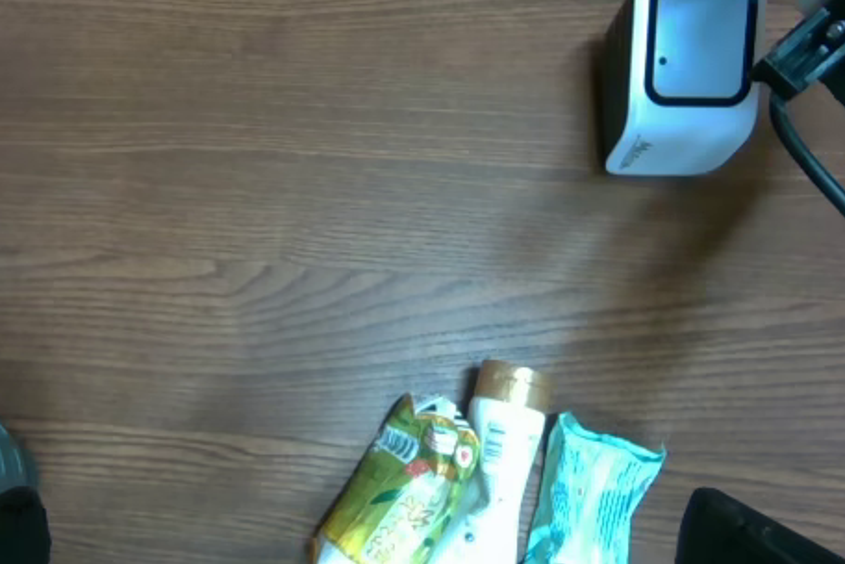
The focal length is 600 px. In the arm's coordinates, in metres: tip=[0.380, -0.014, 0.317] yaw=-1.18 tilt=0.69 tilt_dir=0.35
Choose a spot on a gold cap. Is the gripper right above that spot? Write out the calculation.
Gold cap: at (517, 384)
Where the gripper would land: (333, 470)
Error right in the image ≈ 0.113 m
Error up in the image ≈ 0.054 m
Image right, in the arm's axes = (cos(yaw), sin(yaw)) = (cos(-1.18), sin(-1.18)) = (0.381, -0.925)
Image up, in the arm's axes = (-sin(yaw), cos(yaw)) = (0.925, 0.381)
Move = error right * image right + error up * image up = 0.113 * (0.381, -0.925) + 0.054 * (0.925, 0.381) = (0.093, -0.084) m
Target = tip + move = (0.380, -0.014) + (0.093, -0.084) = (0.473, -0.098) m
Length of the move = sqrt(0.093^2 + (-0.084)^2) = 0.125 m
Lined up (within 0.02 m)? 0.125 >= 0.02, so no
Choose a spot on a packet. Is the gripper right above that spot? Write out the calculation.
Packet: at (380, 531)
Where the gripper would land: (333, 470)
Error right in the image ≈ 0.028 m
Error up in the image ≈ -0.033 m
Image right, in the arm's axes = (cos(yaw), sin(yaw)) = (cos(-1.18), sin(-1.18)) = (0.381, -0.925)
Image up, in the arm's axes = (-sin(yaw), cos(yaw)) = (0.925, 0.381)
Move = error right * image right + error up * image up = 0.028 * (0.381, -0.925) + (-0.033) * (0.925, 0.381) = (-0.020, -0.038) m
Target = tip + move = (0.380, -0.014) + (-0.020, -0.038) = (0.360, -0.052) m
Length of the move = sqrt((-0.020)^2 + (-0.038)^2) = 0.043 m
Lined up (within 0.02 m)? 0.043 >= 0.02, so no
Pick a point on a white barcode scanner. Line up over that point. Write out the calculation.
White barcode scanner: at (686, 30)
Where the gripper would land: (333, 470)
Error right in the image ≈ 0.229 m
Error up in the image ≈ 0.288 m
Image right, in the arm's axes = (cos(yaw), sin(yaw)) = (cos(-1.18), sin(-1.18)) = (0.381, -0.925)
Image up, in the arm's axes = (-sin(yaw), cos(yaw)) = (0.925, 0.381)
Move = error right * image right + error up * image up = 0.229 * (0.381, -0.925) + 0.288 * (0.925, 0.381) = (0.354, -0.102) m
Target = tip + move = (0.380, -0.014) + (0.354, -0.102) = (0.734, -0.116) m
Length of the move = sqrt(0.354^2 + (-0.102)^2) = 0.368 m
Lined up before moving (within 0.02 m)? 0.368 >= 0.02, so no
